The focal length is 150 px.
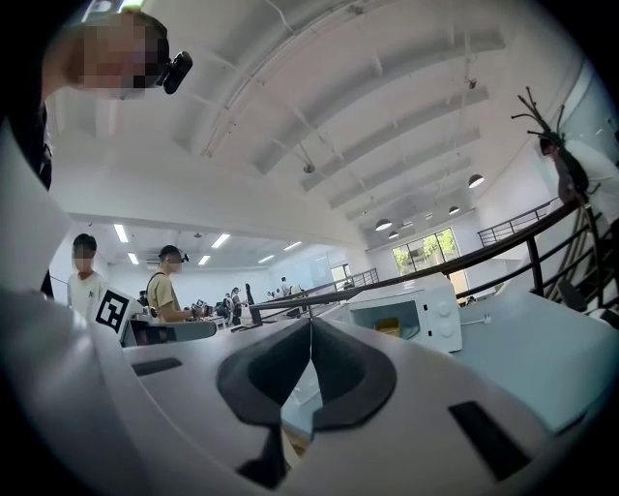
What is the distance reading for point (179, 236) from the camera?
315.3cm

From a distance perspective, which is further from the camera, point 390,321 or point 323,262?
point 323,262

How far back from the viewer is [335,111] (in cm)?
190.5

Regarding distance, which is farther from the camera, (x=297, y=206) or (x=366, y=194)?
(x=366, y=194)

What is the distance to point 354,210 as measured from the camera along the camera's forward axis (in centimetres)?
544.3

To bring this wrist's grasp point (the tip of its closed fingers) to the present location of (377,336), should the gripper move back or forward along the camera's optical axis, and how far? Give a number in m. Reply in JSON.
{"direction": "back", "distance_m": 0.039}

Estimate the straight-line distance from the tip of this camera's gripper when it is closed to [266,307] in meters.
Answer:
1.84

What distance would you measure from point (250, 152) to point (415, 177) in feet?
15.88

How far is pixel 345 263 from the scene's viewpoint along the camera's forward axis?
17.735 feet

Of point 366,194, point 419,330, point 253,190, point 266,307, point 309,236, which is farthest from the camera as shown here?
point 366,194

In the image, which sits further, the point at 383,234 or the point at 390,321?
the point at 383,234

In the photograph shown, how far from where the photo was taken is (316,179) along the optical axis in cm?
370.4

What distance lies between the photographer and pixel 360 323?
27.12 inches

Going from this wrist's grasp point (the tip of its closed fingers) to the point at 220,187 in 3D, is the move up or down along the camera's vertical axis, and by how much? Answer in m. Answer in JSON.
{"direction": "up", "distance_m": 1.014}

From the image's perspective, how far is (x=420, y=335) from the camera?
0.46 meters

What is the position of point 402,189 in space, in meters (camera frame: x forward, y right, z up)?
(4.389, 3.144, 1.952)

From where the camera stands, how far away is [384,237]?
571.9 cm

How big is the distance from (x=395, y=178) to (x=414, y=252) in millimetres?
2913

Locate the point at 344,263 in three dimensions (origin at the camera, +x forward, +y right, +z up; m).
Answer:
(5.405, 1.243, -0.686)

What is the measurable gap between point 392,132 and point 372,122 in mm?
572

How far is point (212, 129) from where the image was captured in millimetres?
1574

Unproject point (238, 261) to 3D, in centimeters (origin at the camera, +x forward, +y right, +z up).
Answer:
(490.6, -264.3, -54.8)

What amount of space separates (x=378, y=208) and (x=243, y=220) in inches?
193.01

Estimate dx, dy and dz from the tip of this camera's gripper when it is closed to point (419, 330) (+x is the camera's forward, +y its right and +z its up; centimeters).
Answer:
(39.1, 47.5, -31.8)

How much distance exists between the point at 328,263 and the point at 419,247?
3.63m

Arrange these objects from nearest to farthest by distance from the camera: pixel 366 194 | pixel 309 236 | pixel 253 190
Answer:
pixel 253 190, pixel 309 236, pixel 366 194

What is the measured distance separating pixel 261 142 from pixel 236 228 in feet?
5.42
